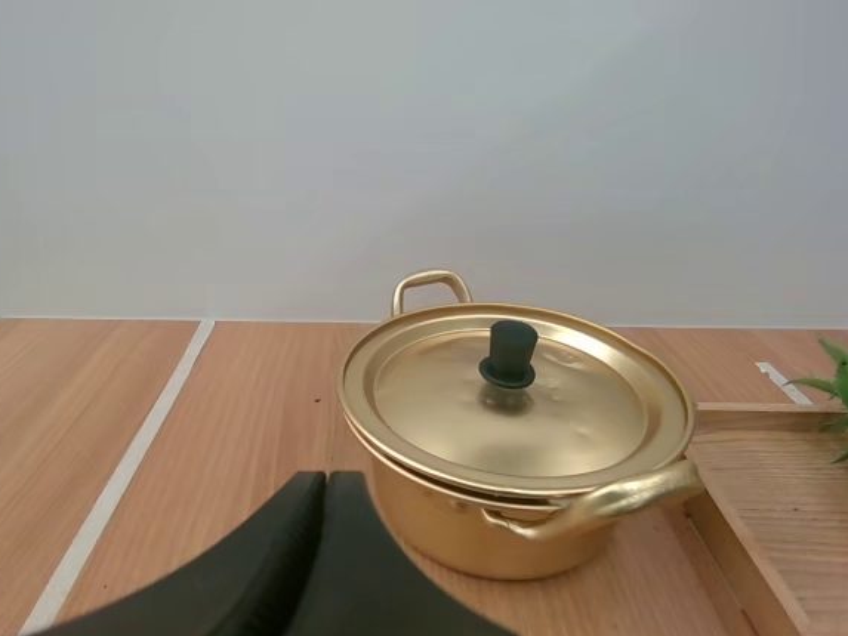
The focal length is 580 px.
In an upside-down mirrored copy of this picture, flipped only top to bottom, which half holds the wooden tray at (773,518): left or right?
Right
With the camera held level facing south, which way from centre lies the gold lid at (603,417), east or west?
West
